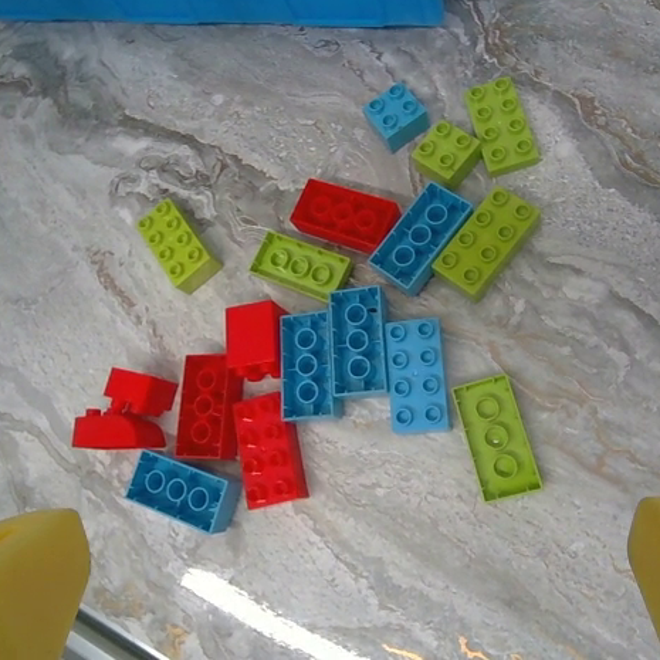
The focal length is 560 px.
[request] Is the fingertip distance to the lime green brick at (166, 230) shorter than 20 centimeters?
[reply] no
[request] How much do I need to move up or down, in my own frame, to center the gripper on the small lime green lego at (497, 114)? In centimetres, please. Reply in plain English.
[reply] Nudge it 4.0 centimeters up.
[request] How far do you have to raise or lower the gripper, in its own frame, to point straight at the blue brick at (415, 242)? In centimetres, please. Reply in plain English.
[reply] For the arm to point straight at the blue brick at (415, 242), its up/down shift in the end effector's frame is 2.9 centimeters down.
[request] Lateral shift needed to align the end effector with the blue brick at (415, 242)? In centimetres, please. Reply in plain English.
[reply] Maybe 3.8 centimeters to the right.
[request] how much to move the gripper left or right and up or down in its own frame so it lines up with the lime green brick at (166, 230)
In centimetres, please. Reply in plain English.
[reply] Move the gripper 13.0 centimeters to the left and 3.7 centimeters down.
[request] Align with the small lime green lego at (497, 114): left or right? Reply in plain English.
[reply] Right, no doubt.
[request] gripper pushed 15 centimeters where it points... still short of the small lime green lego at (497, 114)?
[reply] yes
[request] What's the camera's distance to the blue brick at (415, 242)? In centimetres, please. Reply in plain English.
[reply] Somewhere near 33.7 centimeters.
